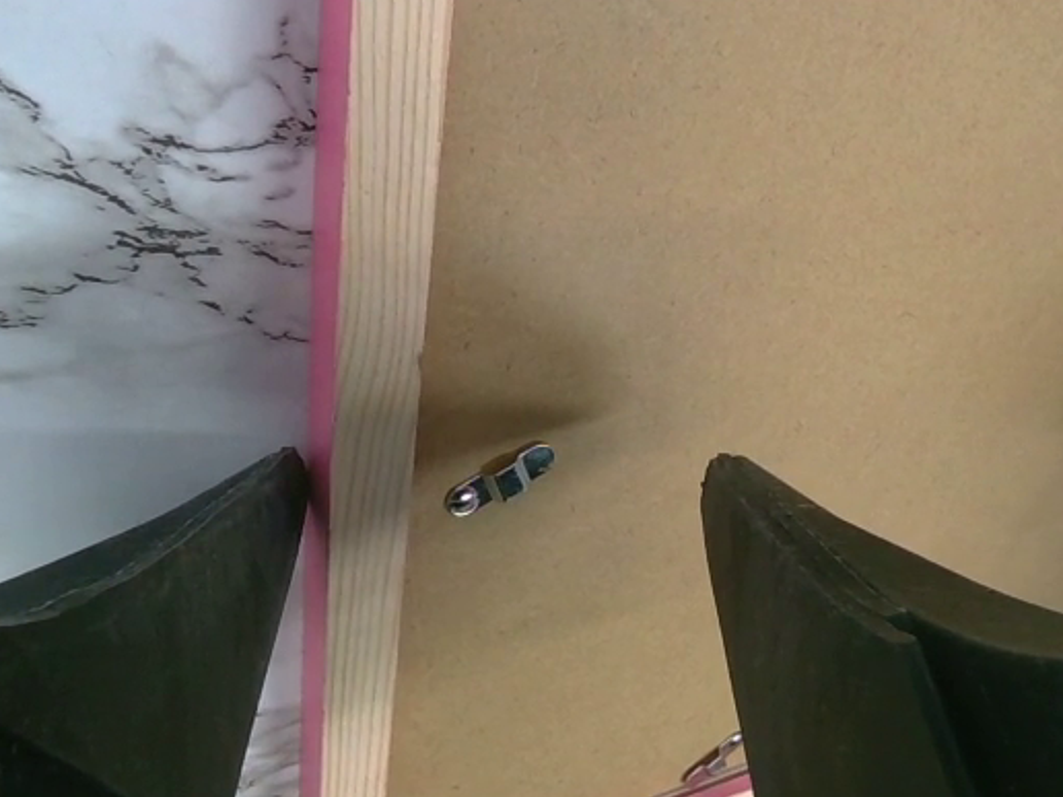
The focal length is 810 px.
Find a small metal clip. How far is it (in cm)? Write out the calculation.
Location: (511, 472)
Opposite edges: (446, 508), (553, 455)
Size in the image = √((553 - 446)² + (508 - 455)²) = 119 px
Real size ≈ 2.5 cm
Distance = focal length · real size / size in the image = 810 · 2.5 / 119 = 17.0 cm
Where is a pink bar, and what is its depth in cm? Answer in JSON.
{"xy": [328, 231], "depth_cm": 12.8}
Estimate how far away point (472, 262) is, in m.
0.146
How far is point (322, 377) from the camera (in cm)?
14.0
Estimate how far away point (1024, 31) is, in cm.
18.0
